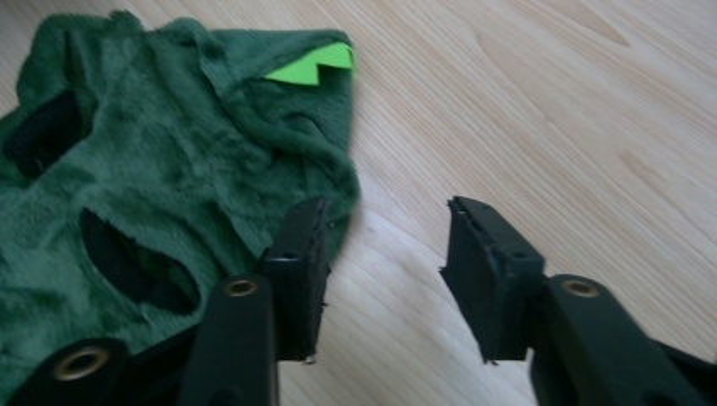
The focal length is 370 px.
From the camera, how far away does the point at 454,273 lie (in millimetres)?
100

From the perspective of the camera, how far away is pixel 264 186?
0.518 ft

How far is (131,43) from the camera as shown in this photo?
16.8 cm

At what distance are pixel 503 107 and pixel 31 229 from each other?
0.205 m

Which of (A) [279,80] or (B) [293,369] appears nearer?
(B) [293,369]

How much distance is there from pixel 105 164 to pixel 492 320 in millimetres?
149

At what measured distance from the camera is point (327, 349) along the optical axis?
0.141 m

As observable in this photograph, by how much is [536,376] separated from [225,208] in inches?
4.78

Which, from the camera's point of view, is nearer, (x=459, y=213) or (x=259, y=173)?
(x=459, y=213)

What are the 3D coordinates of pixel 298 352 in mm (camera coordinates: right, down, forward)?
(-13, 32, 78)

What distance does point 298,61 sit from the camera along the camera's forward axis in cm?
16.1

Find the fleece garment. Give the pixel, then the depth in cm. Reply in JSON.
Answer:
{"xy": [159, 195], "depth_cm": 14.1}

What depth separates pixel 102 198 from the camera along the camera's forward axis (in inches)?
5.19

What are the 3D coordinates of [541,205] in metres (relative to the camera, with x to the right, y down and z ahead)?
(0.079, 0.001, 0.158)

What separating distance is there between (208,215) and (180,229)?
12 millimetres

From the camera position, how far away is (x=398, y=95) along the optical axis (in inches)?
7.03

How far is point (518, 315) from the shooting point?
0.073 metres

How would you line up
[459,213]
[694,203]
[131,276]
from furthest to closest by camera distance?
[694,203] → [131,276] → [459,213]
